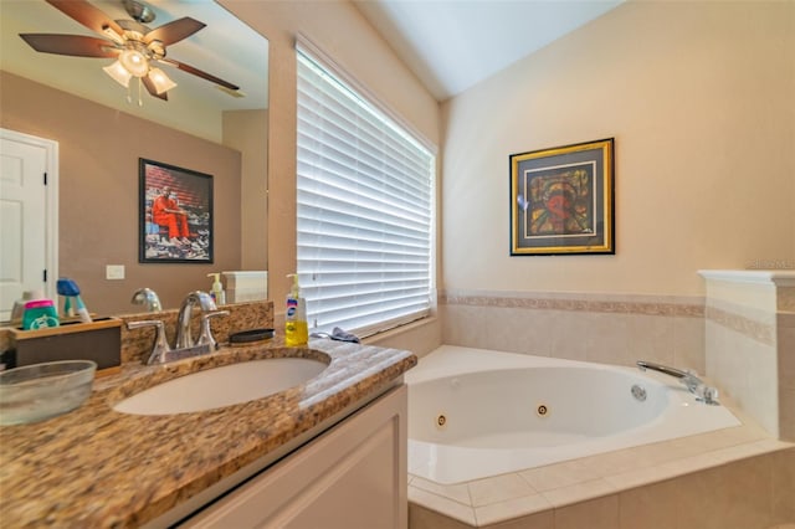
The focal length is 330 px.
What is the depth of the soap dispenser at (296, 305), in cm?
104.7
